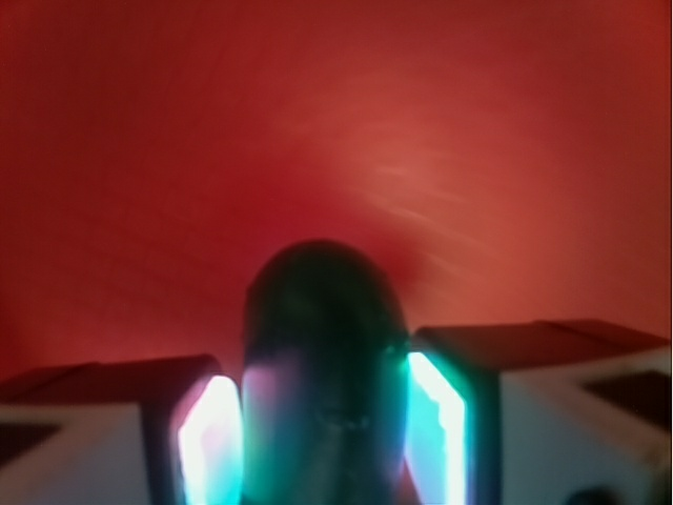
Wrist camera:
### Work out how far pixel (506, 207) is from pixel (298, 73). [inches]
2.4

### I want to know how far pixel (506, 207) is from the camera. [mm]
87

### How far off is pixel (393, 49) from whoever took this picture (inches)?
3.0

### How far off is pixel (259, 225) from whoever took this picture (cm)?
8.7

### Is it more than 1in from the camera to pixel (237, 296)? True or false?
True

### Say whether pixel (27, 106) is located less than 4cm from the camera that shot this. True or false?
False

